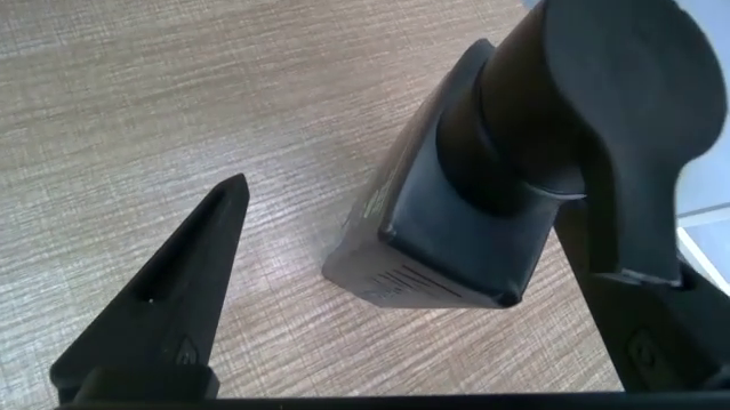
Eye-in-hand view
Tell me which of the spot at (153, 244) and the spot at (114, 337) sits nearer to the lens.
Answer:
the spot at (114, 337)
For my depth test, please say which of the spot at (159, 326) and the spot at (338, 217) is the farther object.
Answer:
the spot at (338, 217)
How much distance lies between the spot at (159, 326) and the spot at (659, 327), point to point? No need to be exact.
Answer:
10 cm
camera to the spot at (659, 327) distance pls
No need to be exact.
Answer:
7 cm
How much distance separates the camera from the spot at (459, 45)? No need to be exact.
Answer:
25 cm
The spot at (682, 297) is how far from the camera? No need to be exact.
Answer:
7 cm
